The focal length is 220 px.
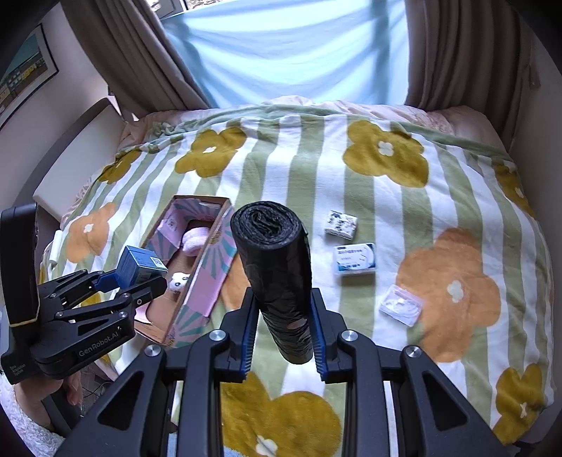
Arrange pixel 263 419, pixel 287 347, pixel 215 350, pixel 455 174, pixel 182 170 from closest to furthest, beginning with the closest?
pixel 215 350 < pixel 287 347 < pixel 263 419 < pixel 455 174 < pixel 182 170

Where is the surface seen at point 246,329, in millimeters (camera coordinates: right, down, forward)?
(-14, 39, 83)

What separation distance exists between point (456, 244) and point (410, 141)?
11.14 inches

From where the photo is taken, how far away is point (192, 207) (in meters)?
0.47

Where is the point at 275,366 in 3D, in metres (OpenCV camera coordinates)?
(-0.008, 0.227, 0.326)

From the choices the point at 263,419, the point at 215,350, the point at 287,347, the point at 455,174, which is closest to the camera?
the point at 215,350

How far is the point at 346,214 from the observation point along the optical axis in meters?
0.44

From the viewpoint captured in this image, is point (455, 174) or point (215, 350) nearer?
point (215, 350)

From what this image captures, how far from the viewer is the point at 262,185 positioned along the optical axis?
50.3cm

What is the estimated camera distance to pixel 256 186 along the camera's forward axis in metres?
0.51

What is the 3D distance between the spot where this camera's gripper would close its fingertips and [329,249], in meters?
0.31

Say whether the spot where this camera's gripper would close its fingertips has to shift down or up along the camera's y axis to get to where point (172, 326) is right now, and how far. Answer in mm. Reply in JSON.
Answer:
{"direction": "down", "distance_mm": 114}

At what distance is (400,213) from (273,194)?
0.29 m

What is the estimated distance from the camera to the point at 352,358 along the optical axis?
0.07 metres

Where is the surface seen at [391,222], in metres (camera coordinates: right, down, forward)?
(0.226, -0.027, 0.397)

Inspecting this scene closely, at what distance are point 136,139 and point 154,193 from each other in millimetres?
473

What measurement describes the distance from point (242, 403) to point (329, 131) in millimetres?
662

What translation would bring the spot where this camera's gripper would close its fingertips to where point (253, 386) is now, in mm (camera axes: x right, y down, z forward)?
(-49, 228, 181)

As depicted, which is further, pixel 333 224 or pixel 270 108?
pixel 270 108

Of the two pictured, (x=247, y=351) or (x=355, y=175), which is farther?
(x=355, y=175)

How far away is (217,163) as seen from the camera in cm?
56.7

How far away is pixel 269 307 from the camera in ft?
0.33

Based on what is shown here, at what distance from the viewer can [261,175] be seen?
1.687 ft

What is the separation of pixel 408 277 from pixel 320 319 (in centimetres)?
34.5

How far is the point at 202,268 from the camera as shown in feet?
1.25

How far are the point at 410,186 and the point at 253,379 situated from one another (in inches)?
19.84

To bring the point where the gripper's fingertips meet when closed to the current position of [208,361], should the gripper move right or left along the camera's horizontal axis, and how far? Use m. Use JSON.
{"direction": "left", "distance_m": 0.026}
